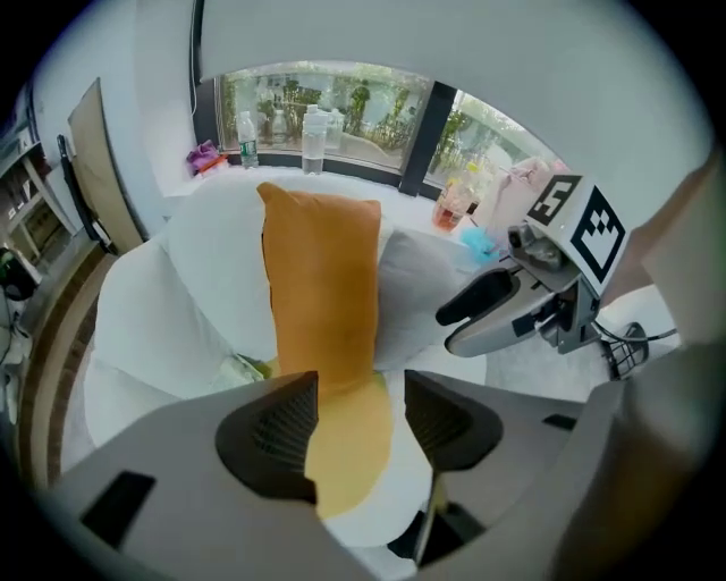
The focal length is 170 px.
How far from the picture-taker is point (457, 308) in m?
0.201

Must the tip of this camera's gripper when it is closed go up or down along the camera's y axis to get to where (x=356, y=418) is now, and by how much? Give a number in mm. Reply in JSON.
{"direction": "down", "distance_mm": 212}

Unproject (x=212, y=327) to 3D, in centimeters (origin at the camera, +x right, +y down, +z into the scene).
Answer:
(-29.7, 7.4, 26.9)

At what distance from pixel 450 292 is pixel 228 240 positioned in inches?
18.14

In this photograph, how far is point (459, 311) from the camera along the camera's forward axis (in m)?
0.202

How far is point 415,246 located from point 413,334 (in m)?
0.196

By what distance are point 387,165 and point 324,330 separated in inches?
28.85

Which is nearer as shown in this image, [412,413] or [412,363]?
[412,413]

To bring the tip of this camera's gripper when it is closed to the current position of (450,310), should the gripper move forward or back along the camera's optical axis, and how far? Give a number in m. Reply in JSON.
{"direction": "forward", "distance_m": 0.092}

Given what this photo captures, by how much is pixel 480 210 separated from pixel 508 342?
0.677 m

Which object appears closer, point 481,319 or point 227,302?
point 481,319

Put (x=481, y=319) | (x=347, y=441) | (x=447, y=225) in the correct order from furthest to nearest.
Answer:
(x=447, y=225), (x=347, y=441), (x=481, y=319)

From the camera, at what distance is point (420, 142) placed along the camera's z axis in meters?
0.458

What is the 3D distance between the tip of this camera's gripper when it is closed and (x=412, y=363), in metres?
0.316

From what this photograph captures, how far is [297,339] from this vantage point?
0.247 metres

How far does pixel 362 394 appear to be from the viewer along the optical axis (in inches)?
13.37

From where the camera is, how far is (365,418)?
307 millimetres

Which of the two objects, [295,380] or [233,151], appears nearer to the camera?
[295,380]

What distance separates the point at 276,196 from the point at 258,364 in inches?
13.61

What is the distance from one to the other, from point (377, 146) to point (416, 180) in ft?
0.832

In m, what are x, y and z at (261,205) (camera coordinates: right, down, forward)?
(-0.183, -0.150, 0.263)

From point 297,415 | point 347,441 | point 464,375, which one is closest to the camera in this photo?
point 297,415

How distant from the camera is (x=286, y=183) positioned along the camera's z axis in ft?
0.923

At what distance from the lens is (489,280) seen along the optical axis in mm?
181

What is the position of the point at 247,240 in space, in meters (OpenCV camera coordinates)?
(-0.204, -0.088, 0.263)

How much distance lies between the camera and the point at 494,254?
18.87 inches

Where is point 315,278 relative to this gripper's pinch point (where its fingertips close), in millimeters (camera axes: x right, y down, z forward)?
(-74, -69, 121)
